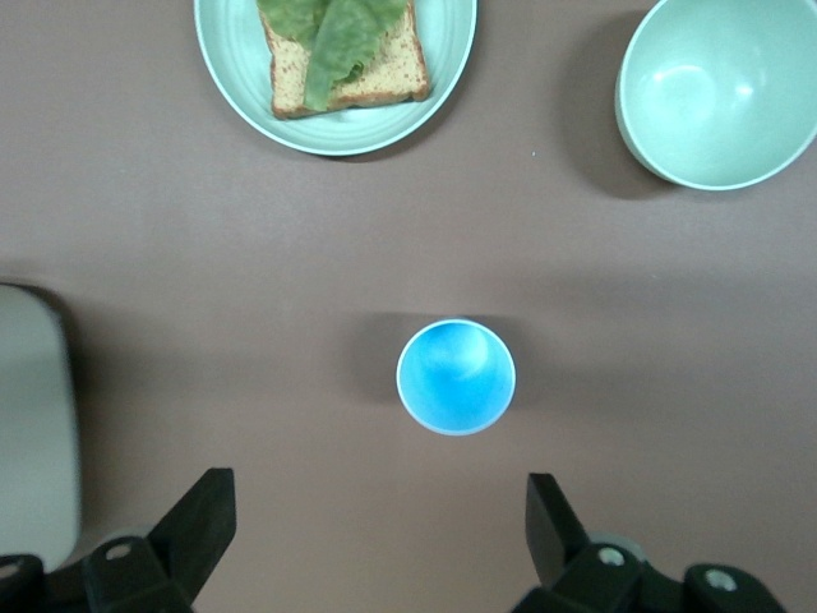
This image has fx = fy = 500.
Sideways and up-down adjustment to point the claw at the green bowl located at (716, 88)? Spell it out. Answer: right by twenty-three centimetres, up by twenty-one centimetres
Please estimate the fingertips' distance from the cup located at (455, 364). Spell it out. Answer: twenty-five centimetres
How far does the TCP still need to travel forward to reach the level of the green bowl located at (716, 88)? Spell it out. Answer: twenty-one centimetres
